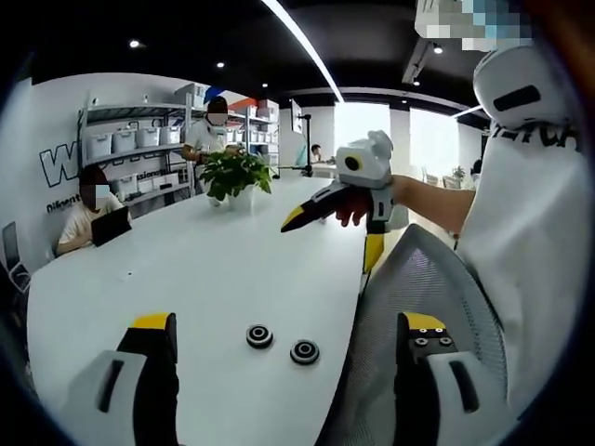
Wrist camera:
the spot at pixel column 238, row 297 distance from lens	0.39 meters
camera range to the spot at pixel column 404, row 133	4.63 meters
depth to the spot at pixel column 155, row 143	1.74 meters
